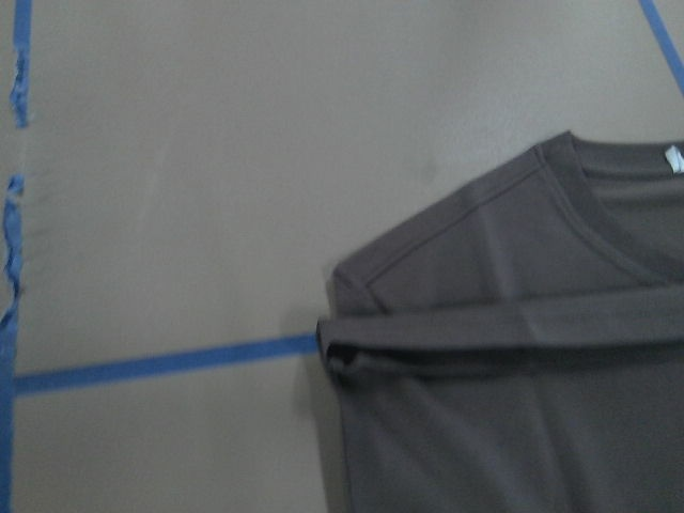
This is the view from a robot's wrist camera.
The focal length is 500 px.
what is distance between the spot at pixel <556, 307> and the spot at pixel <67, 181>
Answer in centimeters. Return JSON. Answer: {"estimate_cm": 26.0}
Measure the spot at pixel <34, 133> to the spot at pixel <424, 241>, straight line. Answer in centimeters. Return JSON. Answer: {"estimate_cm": 21.5}
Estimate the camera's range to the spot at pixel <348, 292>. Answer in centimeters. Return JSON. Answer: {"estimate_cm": 25.0}
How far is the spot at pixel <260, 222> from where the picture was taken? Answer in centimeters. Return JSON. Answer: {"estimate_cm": 25.8}
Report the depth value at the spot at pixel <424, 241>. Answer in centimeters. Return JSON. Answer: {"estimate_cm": 26.1}
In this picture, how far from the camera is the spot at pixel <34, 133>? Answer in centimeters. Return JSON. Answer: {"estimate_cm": 26.4}
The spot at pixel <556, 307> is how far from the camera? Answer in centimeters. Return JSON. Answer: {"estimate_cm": 25.4}
